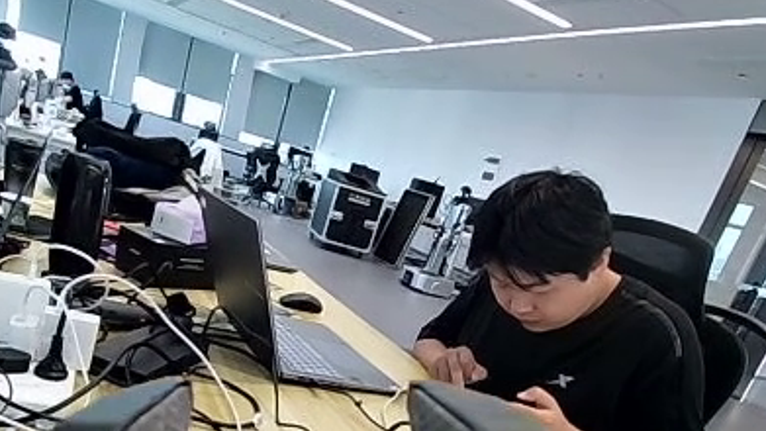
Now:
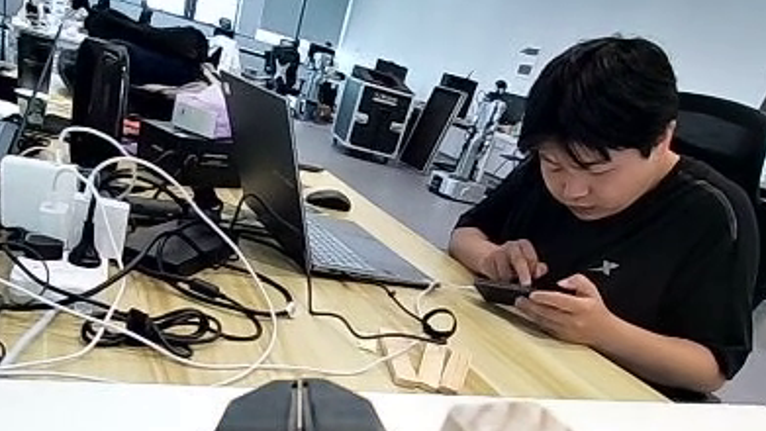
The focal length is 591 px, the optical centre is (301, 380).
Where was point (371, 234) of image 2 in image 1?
[341, 337]
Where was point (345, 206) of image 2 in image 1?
[317, 308]
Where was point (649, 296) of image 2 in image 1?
[604, 409]
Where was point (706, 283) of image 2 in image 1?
[658, 396]
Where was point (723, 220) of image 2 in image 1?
[667, 338]
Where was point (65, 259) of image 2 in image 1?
[31, 371]
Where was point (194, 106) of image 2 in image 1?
[173, 214]
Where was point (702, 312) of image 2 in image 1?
[656, 425]
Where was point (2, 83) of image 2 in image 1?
out of view
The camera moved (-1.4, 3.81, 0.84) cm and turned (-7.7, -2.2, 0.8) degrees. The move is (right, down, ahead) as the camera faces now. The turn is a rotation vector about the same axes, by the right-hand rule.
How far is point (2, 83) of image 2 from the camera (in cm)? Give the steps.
Same point in image 1: out of view, so can't triangulate
Estimated depth ≈ 138.1 cm
